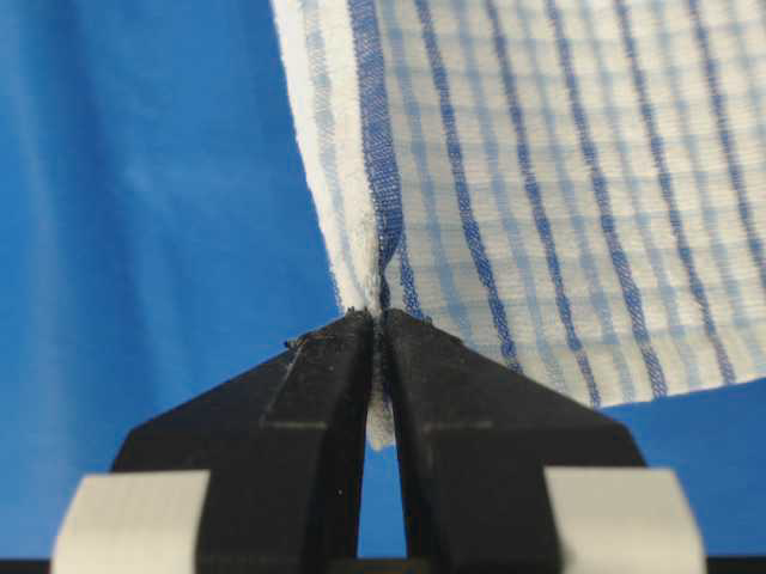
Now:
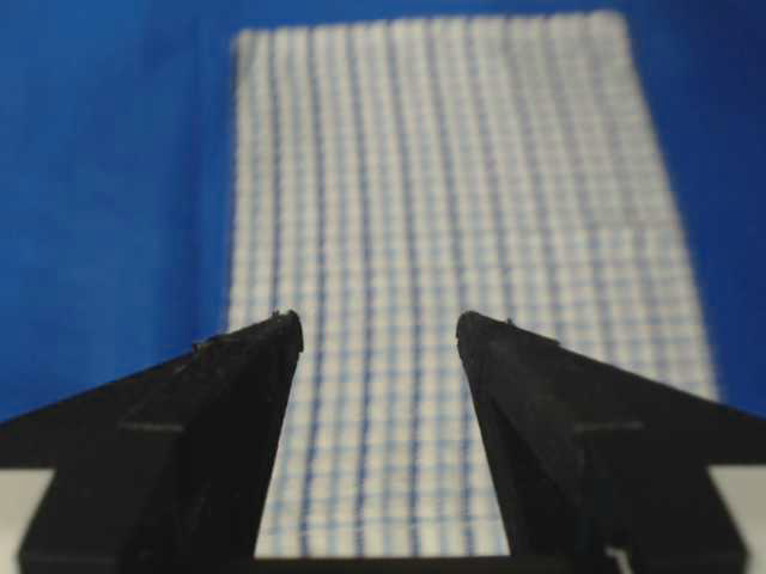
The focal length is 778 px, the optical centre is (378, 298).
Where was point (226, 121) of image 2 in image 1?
out of view
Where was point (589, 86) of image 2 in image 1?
out of view
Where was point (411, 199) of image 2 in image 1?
out of view
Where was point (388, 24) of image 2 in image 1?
out of view
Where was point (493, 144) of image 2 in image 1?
out of view
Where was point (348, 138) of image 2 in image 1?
out of view
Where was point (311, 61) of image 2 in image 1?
out of view
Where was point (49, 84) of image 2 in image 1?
out of view
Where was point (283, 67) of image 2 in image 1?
out of view
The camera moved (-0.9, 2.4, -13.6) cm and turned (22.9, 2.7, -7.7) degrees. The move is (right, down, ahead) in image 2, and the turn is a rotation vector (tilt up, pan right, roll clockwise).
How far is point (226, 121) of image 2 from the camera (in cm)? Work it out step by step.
In image 1: out of view, so can't triangulate
Depth by eye ~ 51.0 cm
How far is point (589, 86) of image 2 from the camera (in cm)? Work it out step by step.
In image 1: out of view, so can't triangulate
Depth by eye ~ 52.4 cm
